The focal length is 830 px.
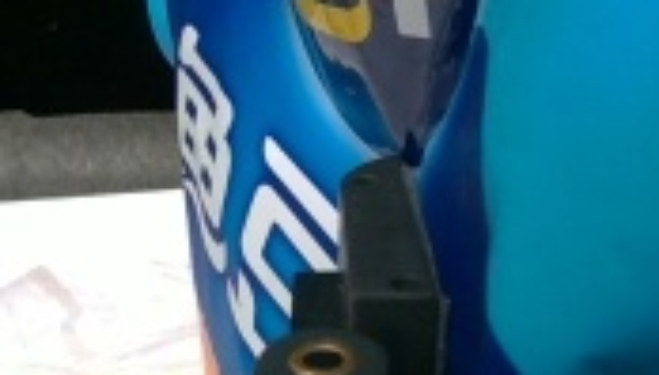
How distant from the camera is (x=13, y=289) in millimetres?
324

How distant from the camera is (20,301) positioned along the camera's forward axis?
0.33m

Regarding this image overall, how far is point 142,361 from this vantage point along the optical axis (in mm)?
303

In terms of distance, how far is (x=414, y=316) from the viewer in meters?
0.08
